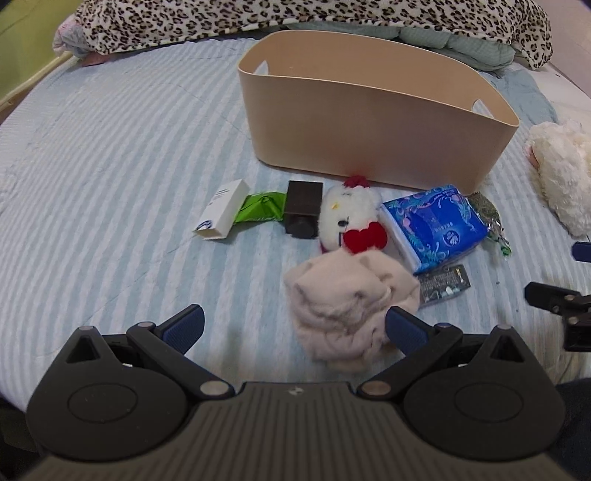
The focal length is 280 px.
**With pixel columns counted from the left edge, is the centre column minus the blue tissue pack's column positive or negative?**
Negative.

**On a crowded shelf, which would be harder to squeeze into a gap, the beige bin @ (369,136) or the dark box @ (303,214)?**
The beige bin.

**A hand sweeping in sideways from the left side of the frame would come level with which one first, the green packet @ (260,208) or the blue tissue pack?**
The green packet.

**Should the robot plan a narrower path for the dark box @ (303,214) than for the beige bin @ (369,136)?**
Yes.

